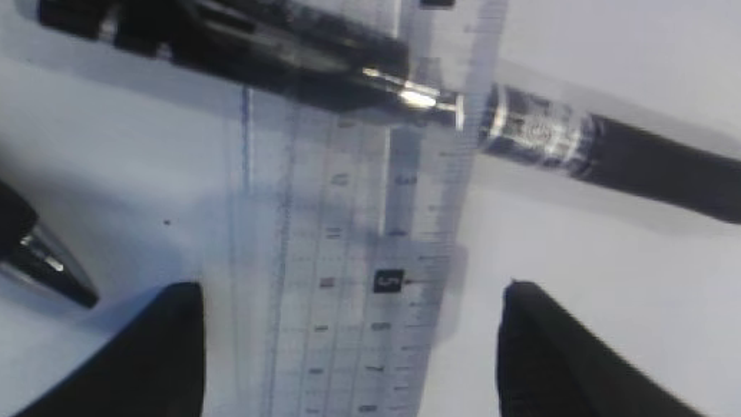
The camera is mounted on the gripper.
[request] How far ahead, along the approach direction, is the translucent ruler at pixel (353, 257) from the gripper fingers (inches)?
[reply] 0.2in.
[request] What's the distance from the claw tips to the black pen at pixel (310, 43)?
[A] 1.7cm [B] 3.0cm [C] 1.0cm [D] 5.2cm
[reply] [D]
